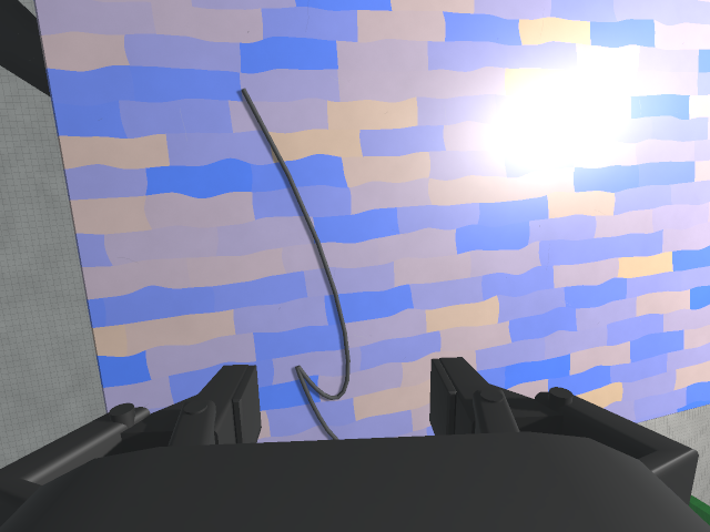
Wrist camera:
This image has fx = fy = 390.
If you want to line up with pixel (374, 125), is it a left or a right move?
right

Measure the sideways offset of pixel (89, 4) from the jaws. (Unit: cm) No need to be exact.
For pixel (89, 4): 19 cm left.

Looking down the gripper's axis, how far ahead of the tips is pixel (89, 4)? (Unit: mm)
About 241 mm along the axis.

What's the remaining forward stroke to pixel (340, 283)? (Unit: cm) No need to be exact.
Roughly 26 cm.

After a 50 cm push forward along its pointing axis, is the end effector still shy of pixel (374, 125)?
No.

